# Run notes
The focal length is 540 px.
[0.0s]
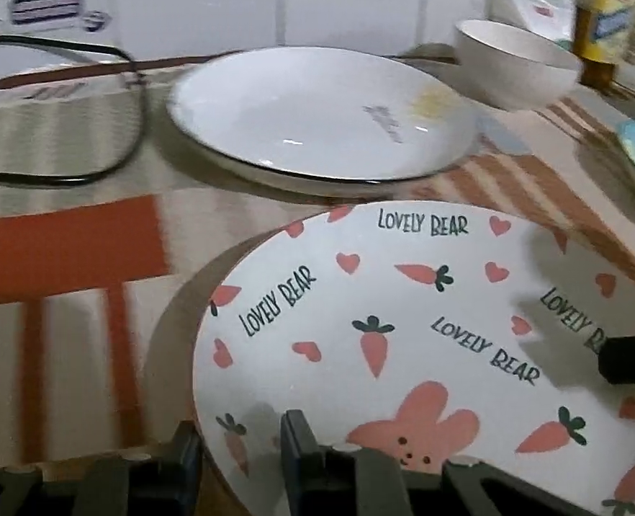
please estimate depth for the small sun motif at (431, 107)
Approximately 38.1 cm.
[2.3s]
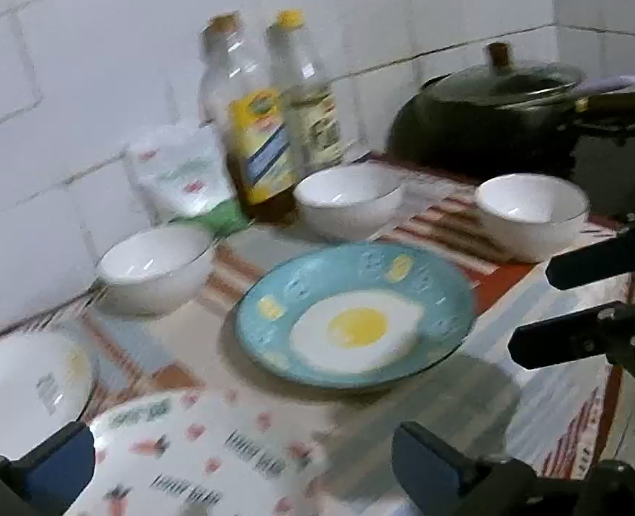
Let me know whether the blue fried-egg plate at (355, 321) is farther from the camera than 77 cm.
no
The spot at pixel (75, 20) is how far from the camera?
It's roughly 50.2 cm from the lens.
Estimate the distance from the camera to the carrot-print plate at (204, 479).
33.3 cm.
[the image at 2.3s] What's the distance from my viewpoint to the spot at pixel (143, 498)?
About 32.1 cm from the camera.
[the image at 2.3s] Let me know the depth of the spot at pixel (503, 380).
38.6 cm from the camera.
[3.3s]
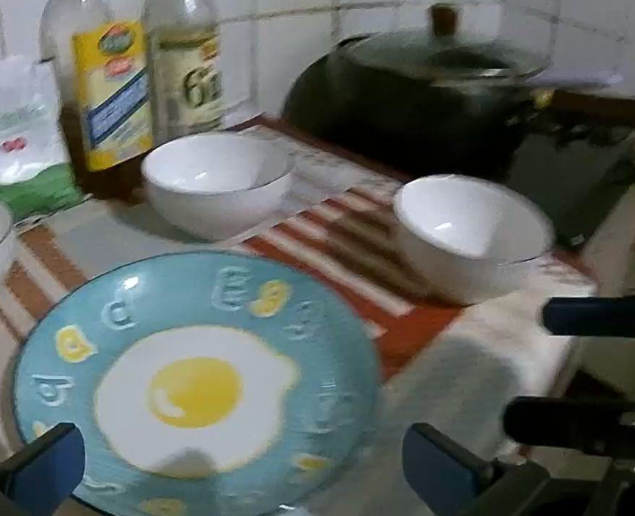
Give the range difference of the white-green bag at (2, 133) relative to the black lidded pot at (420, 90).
Close to -14.3 cm.
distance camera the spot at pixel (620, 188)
Roughly 84.1 cm from the viewpoint.
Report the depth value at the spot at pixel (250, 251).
Estimated at 42.2 cm.
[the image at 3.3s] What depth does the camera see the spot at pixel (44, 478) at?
10.7 cm.
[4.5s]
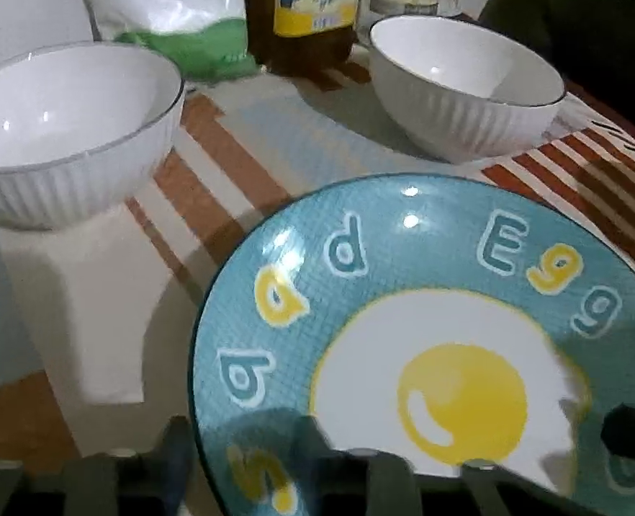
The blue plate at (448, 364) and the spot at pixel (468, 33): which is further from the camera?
Looks like the spot at pixel (468, 33).
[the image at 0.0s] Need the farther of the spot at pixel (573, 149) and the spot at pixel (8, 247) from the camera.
The spot at pixel (573, 149), I'd say.
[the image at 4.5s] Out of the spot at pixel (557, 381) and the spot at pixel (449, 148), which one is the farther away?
Probably the spot at pixel (449, 148).
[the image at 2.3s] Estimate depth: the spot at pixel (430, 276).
48.3 cm, roughly.
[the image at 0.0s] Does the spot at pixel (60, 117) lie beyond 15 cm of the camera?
yes
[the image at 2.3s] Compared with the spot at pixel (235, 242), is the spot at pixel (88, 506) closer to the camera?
yes
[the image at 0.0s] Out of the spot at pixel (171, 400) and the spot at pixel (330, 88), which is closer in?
Should be the spot at pixel (171, 400).
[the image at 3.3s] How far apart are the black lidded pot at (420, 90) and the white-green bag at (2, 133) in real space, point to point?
roughly 40.8 cm
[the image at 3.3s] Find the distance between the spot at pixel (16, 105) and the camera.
I'd estimate 40.1 cm.
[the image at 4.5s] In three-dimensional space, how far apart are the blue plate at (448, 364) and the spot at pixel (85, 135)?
Somewhere around 21.3 cm.
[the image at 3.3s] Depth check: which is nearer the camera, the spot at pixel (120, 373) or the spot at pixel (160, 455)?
The spot at pixel (160, 455) sits closer.
